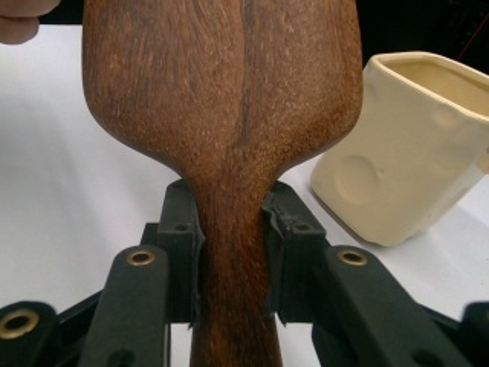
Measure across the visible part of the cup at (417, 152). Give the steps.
Actual size ≈ 13.3 cm
Opposite edges: (374, 240), (462, 64)
Size in the image = sqrt((462 - 374)^2 + (240 - 64)^2) = 197 px
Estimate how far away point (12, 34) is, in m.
0.190
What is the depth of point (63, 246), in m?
0.196
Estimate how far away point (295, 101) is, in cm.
8.7
